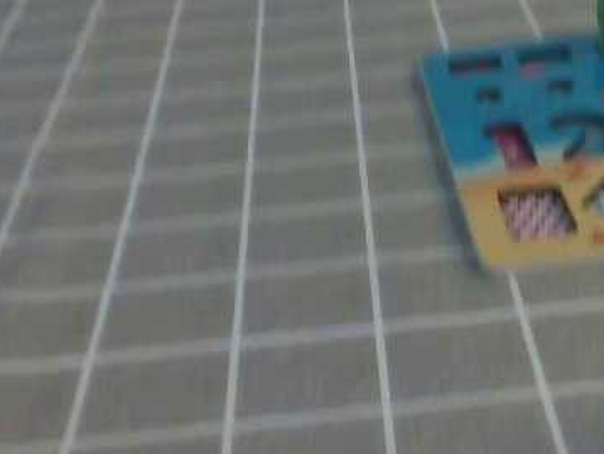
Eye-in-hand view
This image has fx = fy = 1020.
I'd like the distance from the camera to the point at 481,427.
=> Looks like 29.1 centimeters.
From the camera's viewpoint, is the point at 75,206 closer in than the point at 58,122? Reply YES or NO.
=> YES
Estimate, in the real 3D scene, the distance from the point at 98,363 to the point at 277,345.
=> Best guess: 5.8 centimeters.
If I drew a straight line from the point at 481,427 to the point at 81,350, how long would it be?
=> Close to 13.6 centimeters.
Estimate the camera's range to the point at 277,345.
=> 33.4 centimeters from the camera.
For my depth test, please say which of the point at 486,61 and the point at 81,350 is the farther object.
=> That would be the point at 486,61.
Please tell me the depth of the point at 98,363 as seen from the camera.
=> The camera is 34.0 centimeters from the point at 98,363.
